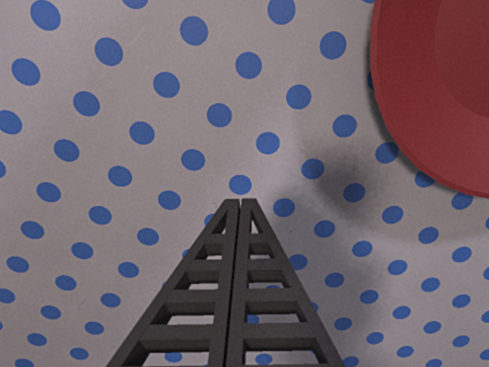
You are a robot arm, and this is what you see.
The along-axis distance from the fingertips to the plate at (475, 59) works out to 9.4cm.
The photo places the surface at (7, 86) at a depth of 16.3cm.
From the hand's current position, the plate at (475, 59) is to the right.
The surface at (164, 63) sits 16.2cm from the camera.
